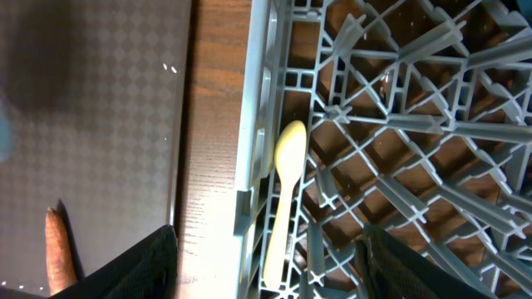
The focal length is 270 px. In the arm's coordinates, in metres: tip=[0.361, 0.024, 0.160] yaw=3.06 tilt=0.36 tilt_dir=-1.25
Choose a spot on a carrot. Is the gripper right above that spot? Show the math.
Carrot: at (61, 278)
Spot straight below the gripper: (286, 175)
Gap right in the image ≈ -0.250 m
Gap up in the image ≈ -0.133 m
Image right, in the arm's axes = (cos(yaw), sin(yaw)) = (cos(3.06), sin(3.06)) = (-0.997, 0.082)
Image up, in the arm's axes = (-sin(yaw), cos(yaw)) = (-0.082, -0.997)
Move = gap right · image right + gap up · image up = -0.250 · (-0.997, 0.082) + (-0.133) · (-0.082, -0.997) = (0.260, 0.112) m
Goal = tip + move = (0.361, 0.024) + (0.260, 0.112) = (0.621, 0.136) m
Distance to move = √(0.260² + 0.112²) = 0.283 m
Lined up (within 0.02 m)? 0.283 ≥ 0.02, so no
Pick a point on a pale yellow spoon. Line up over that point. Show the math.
Pale yellow spoon: at (291, 146)
Spot straight below the gripper: (286, 175)
Gap right in the image ≈ 0.003 m
Gap up in the image ≈ 0.024 m
Image right, in the arm's axes = (cos(yaw), sin(yaw)) = (cos(3.06), sin(3.06)) = (-0.997, 0.082)
Image up, in the arm's axes = (-sin(yaw), cos(yaw)) = (-0.082, -0.997)
Move = gap right · image right + gap up · image up = 0.003 · (-0.997, 0.082) + 0.024 · (-0.082, -0.997) = (-0.005, -0.024) m
Goal = tip + move = (0.361, 0.024) + (-0.005, -0.024) = (0.356, 0.000) m
Distance to move = √((-0.005)² + (-0.024)²) = 0.025 m
Lined up before the move (within 0.02 m)? 0.025 ≥ 0.02, so no
